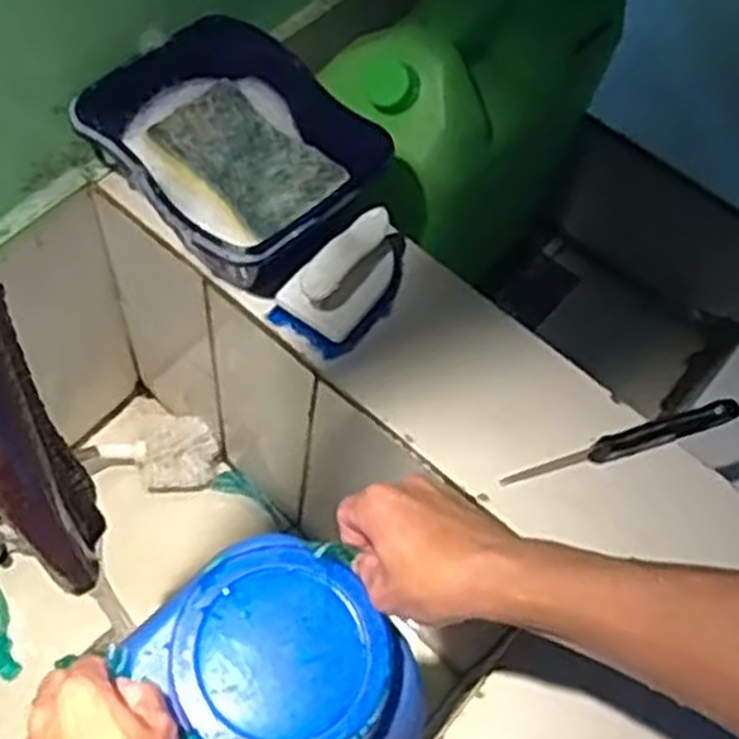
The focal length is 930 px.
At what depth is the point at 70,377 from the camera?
0.99 metres

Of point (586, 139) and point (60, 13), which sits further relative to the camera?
point (586, 139)

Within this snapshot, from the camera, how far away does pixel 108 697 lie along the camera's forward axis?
0.46 metres

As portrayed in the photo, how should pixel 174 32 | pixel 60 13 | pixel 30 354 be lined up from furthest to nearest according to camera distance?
pixel 30 354, pixel 174 32, pixel 60 13

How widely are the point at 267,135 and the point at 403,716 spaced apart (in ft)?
1.43

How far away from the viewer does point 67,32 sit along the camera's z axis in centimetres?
64.1

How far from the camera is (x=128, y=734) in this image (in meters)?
0.45

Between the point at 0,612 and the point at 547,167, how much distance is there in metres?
0.79

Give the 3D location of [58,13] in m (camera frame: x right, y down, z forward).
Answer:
(-0.217, -0.249, 0.630)

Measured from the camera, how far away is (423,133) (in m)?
0.76

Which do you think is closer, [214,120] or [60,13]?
[60,13]

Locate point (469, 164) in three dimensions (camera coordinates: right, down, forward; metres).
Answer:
(0.085, -0.175, 0.793)

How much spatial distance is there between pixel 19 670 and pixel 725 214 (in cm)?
86.5

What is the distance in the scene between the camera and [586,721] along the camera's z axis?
22.55 inches

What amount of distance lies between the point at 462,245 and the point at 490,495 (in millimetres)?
607

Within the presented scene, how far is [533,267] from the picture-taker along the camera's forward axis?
120.0 cm

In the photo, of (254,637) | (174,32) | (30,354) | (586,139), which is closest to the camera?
(254,637)

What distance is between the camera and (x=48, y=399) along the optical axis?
3.250ft

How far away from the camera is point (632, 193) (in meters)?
1.08

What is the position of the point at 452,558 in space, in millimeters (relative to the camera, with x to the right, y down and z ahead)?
(41, 94, 470)

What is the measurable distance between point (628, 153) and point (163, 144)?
563 mm

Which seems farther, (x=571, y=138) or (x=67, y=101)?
(x=571, y=138)

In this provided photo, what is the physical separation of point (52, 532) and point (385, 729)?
217 mm
